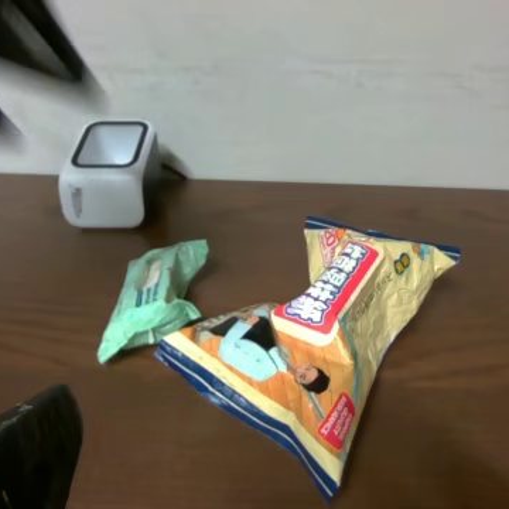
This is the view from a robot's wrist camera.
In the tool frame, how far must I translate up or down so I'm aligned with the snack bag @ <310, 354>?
down 0.096 m
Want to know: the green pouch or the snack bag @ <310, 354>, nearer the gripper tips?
the snack bag
